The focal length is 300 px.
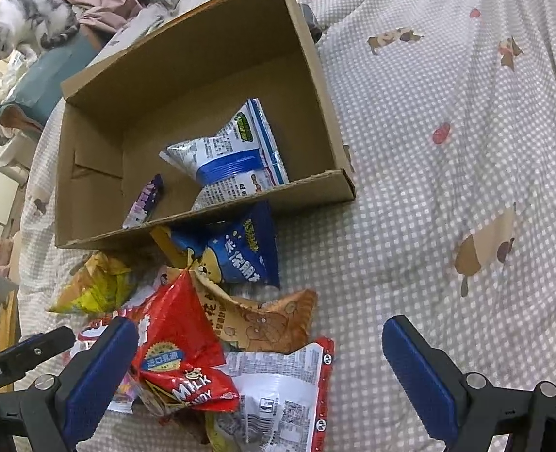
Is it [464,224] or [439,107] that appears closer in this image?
[464,224]

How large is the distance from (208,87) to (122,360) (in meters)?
0.32

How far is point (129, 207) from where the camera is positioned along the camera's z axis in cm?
33.8

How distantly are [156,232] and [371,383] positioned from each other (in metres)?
0.19

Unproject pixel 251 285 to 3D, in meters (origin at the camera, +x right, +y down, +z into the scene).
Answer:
(-0.021, 0.047, 0.231)

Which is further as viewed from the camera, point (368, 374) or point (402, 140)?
point (402, 140)

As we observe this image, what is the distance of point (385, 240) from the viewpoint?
0.21 meters

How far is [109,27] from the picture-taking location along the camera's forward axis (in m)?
0.71

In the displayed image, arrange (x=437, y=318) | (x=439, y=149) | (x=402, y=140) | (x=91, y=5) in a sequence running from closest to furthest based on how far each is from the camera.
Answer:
(x=437, y=318) → (x=439, y=149) → (x=402, y=140) → (x=91, y=5)

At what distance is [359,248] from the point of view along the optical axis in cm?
21.8

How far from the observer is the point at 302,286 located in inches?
8.82

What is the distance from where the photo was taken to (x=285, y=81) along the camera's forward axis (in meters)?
0.28

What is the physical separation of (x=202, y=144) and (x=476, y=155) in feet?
0.76

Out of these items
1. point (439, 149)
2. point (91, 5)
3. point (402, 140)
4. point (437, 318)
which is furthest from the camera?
point (91, 5)

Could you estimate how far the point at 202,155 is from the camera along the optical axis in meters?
0.24

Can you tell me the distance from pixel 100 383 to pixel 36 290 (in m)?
0.45

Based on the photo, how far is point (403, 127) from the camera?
248 millimetres

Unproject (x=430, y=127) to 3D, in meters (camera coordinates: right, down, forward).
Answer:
(0.138, -0.088, 0.233)

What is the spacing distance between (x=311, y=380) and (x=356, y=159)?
0.19 metres

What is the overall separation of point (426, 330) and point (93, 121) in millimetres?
413

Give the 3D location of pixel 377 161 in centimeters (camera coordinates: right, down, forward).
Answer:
(8.8, -5.7, 24.9)

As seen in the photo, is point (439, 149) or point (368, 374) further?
point (439, 149)

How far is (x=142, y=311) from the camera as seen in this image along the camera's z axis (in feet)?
0.59
